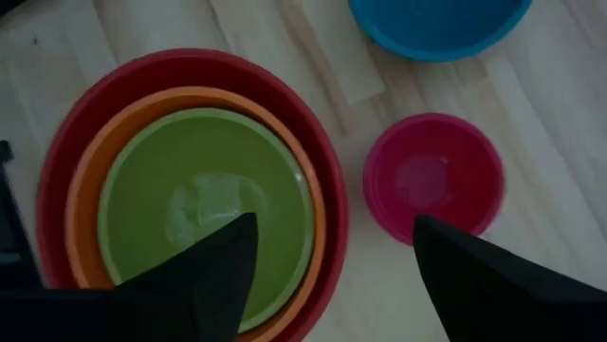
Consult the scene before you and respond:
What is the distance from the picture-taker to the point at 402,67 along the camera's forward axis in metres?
0.322

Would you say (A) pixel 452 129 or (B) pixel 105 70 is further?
(B) pixel 105 70

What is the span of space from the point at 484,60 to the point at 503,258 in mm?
303

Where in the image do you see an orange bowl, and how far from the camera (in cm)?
(88,185), 27.0 cm

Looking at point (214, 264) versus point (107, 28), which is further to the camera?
point (107, 28)

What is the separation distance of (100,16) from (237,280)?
444mm

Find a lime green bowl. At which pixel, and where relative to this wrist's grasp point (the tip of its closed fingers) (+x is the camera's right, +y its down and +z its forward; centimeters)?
(204, 203), offset (-11.3, 1.3, 20.2)

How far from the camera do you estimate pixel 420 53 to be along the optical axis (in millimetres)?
258

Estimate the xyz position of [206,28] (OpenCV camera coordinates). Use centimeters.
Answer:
(-11.7, -16.9, 36.0)

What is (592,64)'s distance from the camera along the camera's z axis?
0.290m

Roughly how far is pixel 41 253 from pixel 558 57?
0.500 meters

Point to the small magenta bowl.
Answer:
(435, 176)

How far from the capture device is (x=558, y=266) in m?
0.291

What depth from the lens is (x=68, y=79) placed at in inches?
15.20

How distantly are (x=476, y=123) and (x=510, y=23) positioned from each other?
9.4 cm

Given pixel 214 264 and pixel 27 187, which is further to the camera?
pixel 27 187

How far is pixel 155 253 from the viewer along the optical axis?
294 millimetres

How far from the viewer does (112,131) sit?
0.268 meters

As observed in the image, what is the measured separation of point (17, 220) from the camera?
14.82 inches

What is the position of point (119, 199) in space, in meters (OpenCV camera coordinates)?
(-0.172, 0.025, 0.283)
